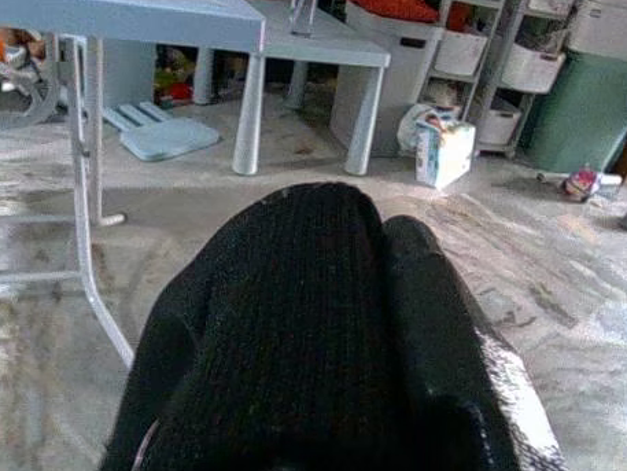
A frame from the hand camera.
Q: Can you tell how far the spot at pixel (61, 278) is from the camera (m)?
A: about 1.092 m
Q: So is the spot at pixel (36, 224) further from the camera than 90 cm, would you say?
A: yes
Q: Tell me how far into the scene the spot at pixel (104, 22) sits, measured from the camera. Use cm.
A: about 60.3 cm
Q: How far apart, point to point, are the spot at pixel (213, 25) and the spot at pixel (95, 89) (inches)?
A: about 20.1 in
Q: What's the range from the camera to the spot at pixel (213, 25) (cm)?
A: about 64.0 cm
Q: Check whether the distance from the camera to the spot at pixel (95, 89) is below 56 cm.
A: no
